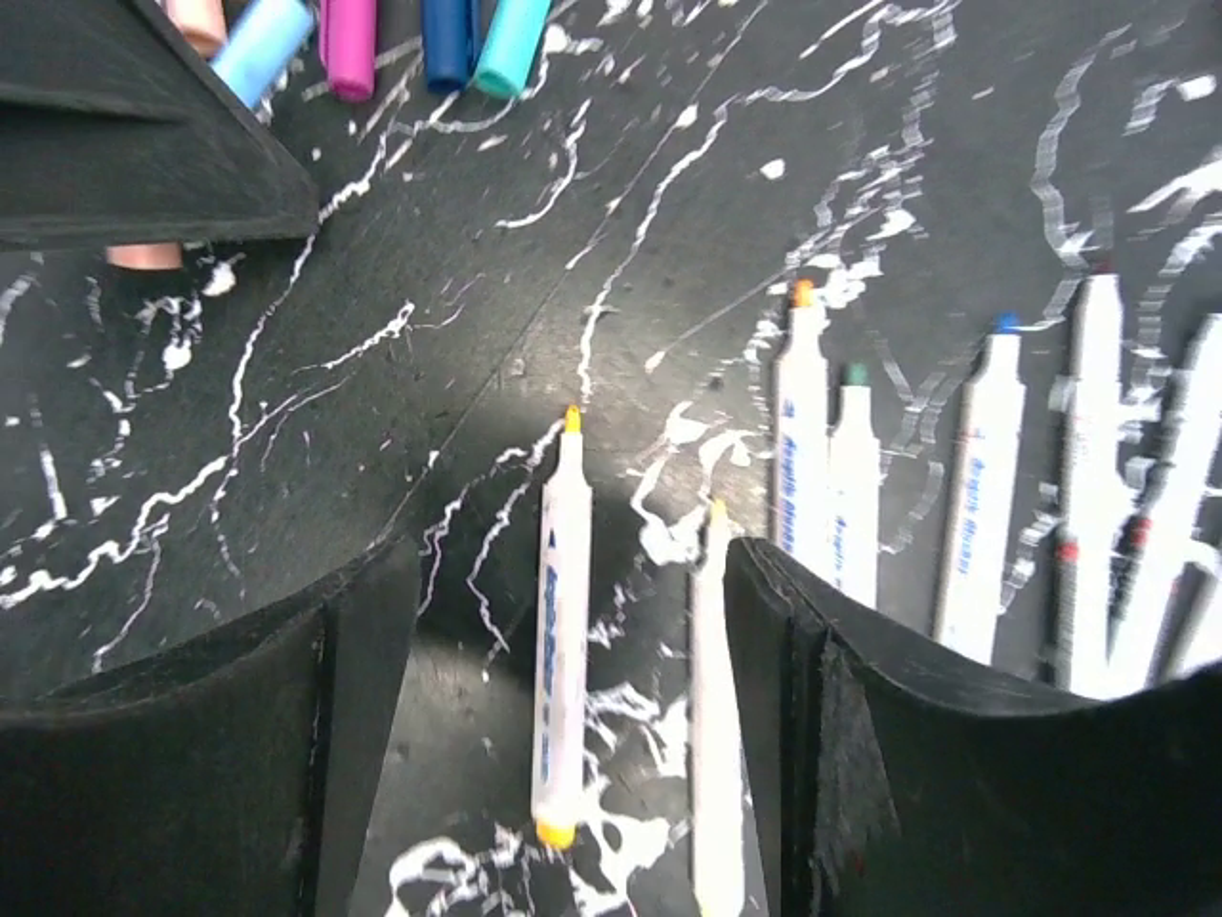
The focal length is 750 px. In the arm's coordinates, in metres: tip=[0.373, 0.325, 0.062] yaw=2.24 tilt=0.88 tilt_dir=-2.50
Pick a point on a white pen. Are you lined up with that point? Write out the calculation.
White pen: pixel (978, 524)
Going straight down, the gripper lands at: (568, 532)
Error right in the image ≈ 0.109 m
Error up in the image ≈ 0.002 m
Image right, in the arm's axes = (cos(yaw), sin(yaw)) = (cos(2.24), sin(2.24)) = (-0.620, 0.784)
Image up, in the arm's axes = (-sin(yaw), cos(yaw)) = (-0.784, -0.620)
Move = error right × image right + error up × image up = 0.109 × (-0.620, 0.784) + 0.002 × (-0.784, -0.620) = (-0.069, 0.084) m
Goal = tip + move = (0.373, 0.325) + (-0.069, 0.084) = (0.304, 0.409) m
Distance to move = √((-0.069)² + 0.084²) = 0.109 m
Lined up (within 0.02 m)? 0.109 ≥ 0.02, so no
